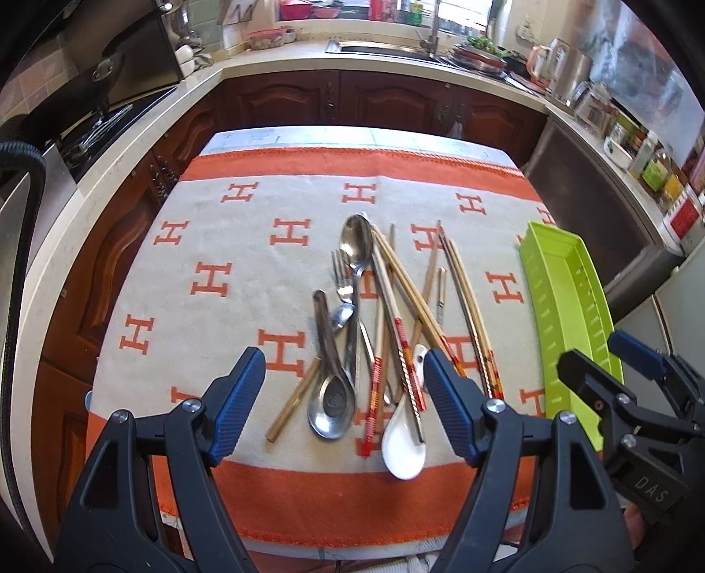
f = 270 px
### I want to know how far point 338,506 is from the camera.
Roughly 16.2 cm from the viewpoint.

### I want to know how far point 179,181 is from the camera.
Roughly 38.1 cm from the viewpoint.

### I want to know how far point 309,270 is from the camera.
Roughly 29.1 cm from the viewpoint.

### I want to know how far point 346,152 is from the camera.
Roughly 42.8 cm from the viewpoint.

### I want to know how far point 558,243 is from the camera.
Roughly 31.0 cm from the viewpoint.

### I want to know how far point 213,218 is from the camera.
Roughly 33.1 cm from the viewpoint.

